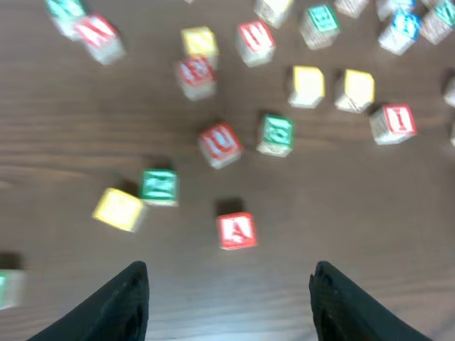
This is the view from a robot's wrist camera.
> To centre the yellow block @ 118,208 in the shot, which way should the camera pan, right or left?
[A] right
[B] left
[B] left
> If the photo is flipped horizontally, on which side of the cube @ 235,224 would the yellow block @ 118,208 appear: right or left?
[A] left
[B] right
[B] right
